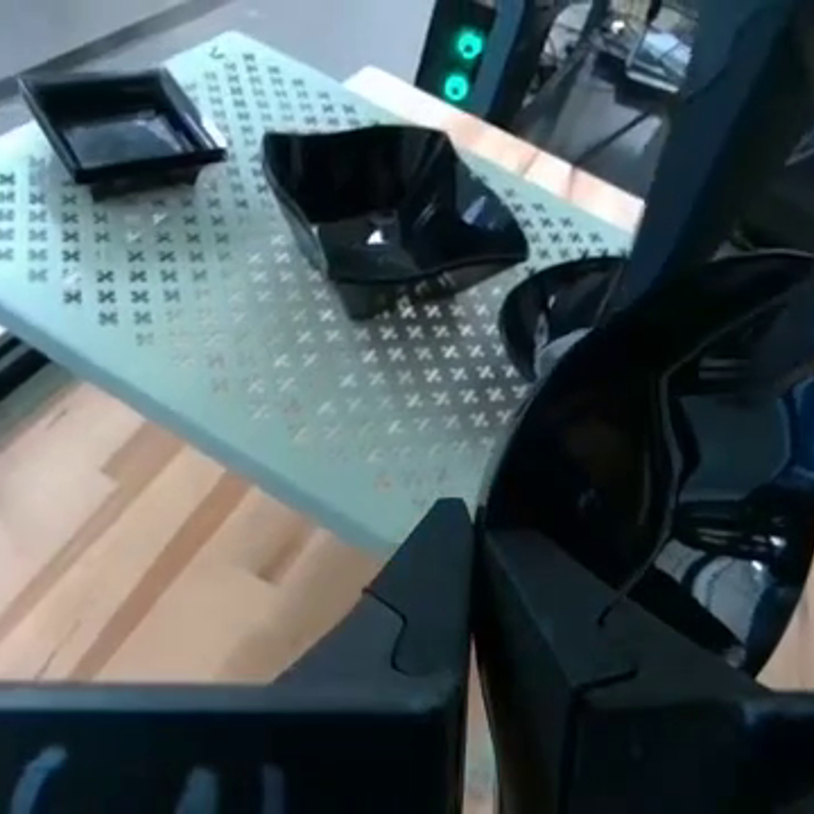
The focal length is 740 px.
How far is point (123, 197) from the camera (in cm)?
30.1
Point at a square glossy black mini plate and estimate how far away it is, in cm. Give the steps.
Pixel: (130, 134)
Edges: (49, 138), (214, 127)
Apparent size = √((214 − 49)² + (138 − 127)²) = 165 px
Physical size ≈ 6.6 cm
Depth = focal length × physical size / apparent size = 740 × 6.6 / 165 = 29.6 cm
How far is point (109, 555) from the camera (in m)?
0.364
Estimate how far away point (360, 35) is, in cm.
277.3
